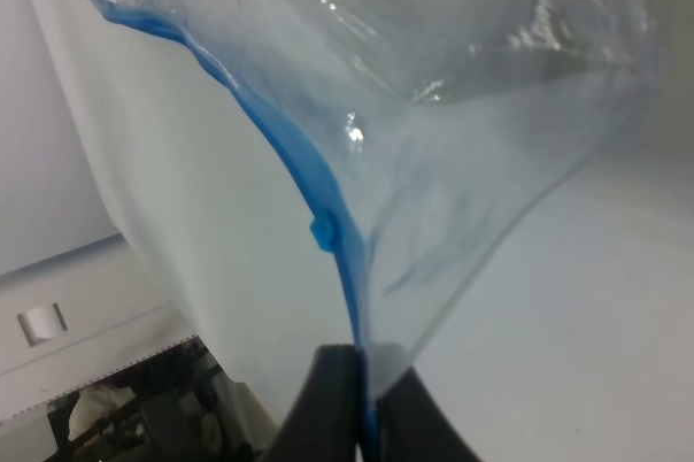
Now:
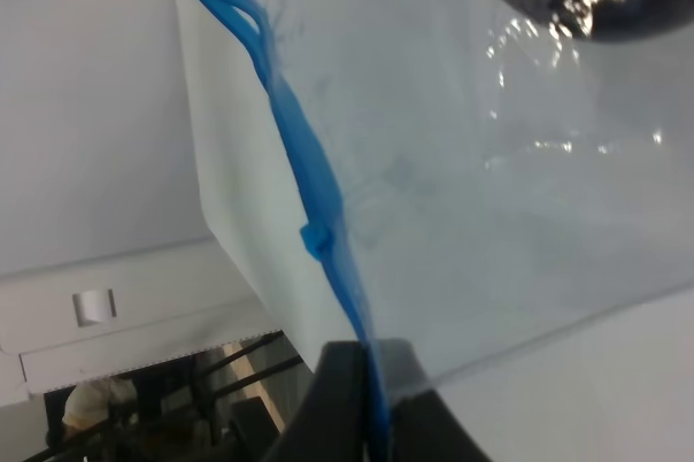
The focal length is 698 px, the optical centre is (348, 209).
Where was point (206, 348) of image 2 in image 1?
[170, 346]
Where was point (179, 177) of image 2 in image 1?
[76, 176]
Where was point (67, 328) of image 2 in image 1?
[18, 350]
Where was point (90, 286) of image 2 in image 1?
[33, 304]
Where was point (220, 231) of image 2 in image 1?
[118, 226]
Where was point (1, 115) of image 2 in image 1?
out of view
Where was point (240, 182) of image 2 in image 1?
[114, 170]
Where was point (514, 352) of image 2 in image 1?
[329, 306]
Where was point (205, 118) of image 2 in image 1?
[75, 109]
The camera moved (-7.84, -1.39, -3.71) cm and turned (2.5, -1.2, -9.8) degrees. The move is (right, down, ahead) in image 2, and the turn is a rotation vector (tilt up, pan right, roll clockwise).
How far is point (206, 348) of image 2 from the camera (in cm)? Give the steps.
Match in image 1: (170, 346)
Lens distortion: small
Corrected for the turn = (170, 346) rotated by (-2.5, 1.2, 9.8) degrees = (161, 346)
Shift in x = 161 - 206 = -45 px
Pixels from centre = 161 - 348 = -187 px
Depth = (focal length * move right - pixels from centre * move ahead) / shift = (698 * (-7.84) - (-187) * (-3.71)) / (-45) = (-5472.32 - 693.77) / (-45) = -6166.09 / (-45) = 137.0 cm
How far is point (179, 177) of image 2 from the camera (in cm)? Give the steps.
Match in image 1: (76, 176)
Lens distortion: small
Corrected for the turn = (76, 176) rotated by (-2.5, 1.2, 9.8) degrees = (100, 162)
Shift in x = 100 - 179 = -79 px
Pixels from centre = 100 - 348 = -248 px
Depth = (focal length * move right - pixels from centre * move ahead) / shift = (698 * (-7.84) - (-248) * (-3.71)) / (-79) = (-5472.32 - 920.08) / (-79) = -6392.4 / (-79) = 80.9 cm
